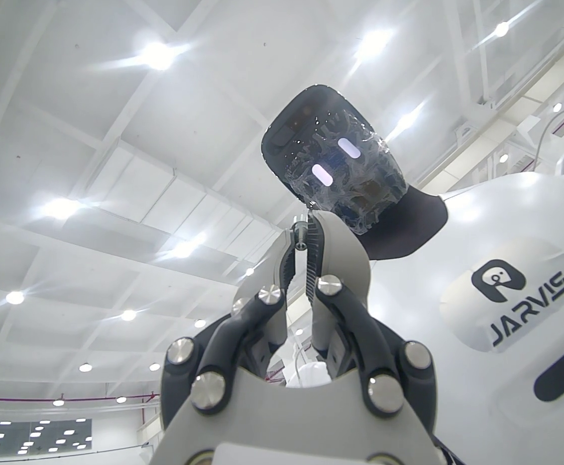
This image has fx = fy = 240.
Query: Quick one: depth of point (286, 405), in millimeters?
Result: Roughly 58 millimeters from the viewpoint.
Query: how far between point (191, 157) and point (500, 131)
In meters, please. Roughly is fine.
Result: roughly 4.95 meters
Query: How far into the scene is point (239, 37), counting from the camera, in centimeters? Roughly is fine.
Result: Depth: 276 centimeters.
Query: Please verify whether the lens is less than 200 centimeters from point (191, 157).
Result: no
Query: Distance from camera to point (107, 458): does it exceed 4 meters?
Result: yes
